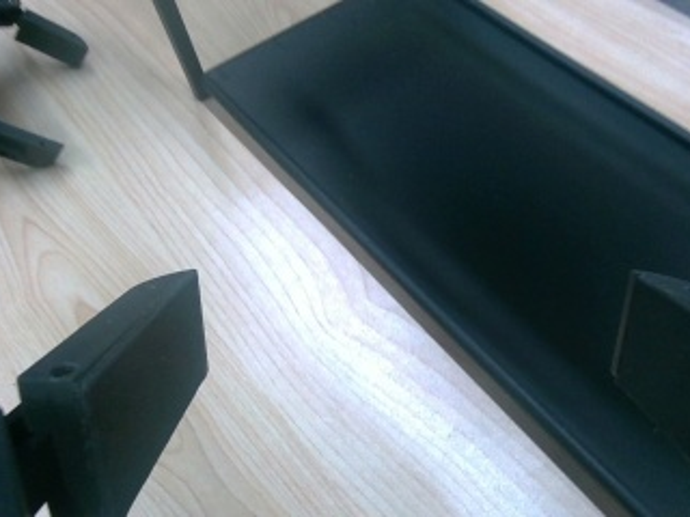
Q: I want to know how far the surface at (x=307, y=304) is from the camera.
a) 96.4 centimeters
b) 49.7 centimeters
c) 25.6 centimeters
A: c
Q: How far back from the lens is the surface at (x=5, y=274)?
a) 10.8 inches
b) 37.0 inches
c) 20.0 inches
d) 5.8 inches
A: a
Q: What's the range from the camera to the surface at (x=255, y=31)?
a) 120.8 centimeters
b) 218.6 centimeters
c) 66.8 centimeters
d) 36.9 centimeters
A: d
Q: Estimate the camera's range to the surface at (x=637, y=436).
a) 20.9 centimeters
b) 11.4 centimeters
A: a
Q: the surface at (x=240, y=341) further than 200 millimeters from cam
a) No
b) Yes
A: b
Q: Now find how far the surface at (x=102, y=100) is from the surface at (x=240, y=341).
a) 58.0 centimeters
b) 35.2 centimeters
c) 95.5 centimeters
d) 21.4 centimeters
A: d
